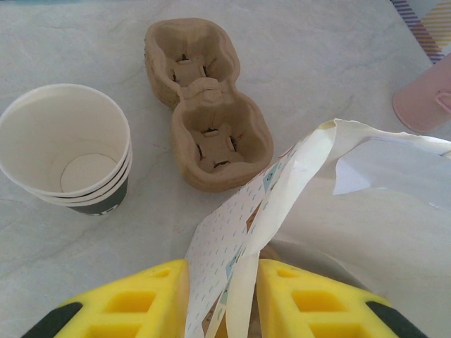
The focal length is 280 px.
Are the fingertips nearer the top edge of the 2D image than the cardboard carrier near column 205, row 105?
No.
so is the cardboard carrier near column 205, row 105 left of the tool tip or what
Yes.
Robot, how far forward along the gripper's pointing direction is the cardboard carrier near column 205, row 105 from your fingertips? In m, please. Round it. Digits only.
0.24
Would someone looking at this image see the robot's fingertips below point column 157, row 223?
Yes.
